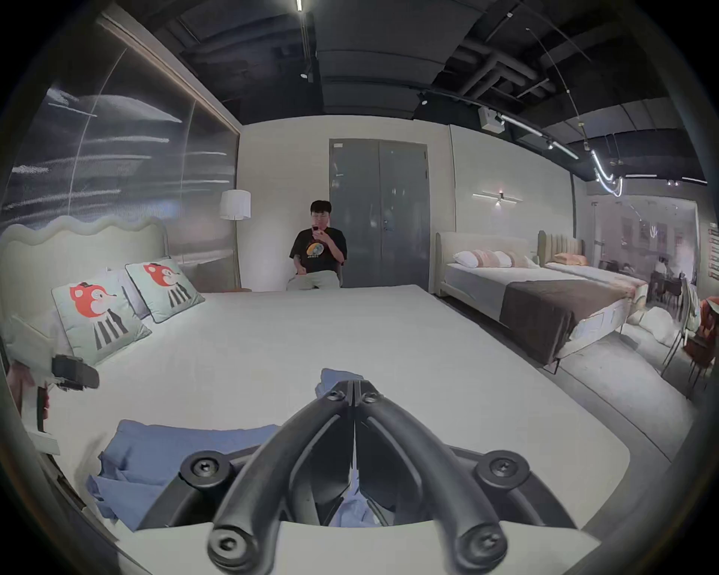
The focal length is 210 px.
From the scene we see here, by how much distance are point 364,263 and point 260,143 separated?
8.006 feet

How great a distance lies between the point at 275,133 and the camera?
2.461m

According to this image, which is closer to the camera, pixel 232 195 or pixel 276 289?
pixel 232 195

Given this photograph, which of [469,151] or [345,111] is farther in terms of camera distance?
[469,151]

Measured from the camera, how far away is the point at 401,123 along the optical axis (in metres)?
2.569

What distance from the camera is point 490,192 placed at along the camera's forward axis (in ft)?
9.503

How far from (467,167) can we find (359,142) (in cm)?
175.3

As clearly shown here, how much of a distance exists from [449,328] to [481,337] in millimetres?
131

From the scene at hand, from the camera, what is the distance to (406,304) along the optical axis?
1070mm

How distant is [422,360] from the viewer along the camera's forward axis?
22.17 inches

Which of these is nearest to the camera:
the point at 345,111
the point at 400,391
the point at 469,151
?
the point at 400,391

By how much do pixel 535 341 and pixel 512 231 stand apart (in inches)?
108.47

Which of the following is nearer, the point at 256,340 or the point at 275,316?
the point at 256,340

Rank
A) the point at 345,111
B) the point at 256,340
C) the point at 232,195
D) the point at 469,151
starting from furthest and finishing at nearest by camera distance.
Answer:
1. the point at 469,151
2. the point at 345,111
3. the point at 232,195
4. the point at 256,340

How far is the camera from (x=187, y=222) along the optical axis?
1.603 m

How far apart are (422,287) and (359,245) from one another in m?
1.169

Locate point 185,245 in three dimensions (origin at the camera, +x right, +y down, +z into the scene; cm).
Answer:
(-168.9, -42.2, 159.3)

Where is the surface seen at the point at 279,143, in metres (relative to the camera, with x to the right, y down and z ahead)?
(-1.164, -2.128, 2.506)

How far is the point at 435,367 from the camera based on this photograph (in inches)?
20.69

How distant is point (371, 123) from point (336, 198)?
4.303 feet

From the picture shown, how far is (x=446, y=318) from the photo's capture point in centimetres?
86.5

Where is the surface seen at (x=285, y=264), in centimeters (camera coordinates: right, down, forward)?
(-103.9, -34.4, 288.2)

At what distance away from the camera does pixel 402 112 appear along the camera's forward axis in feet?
7.883
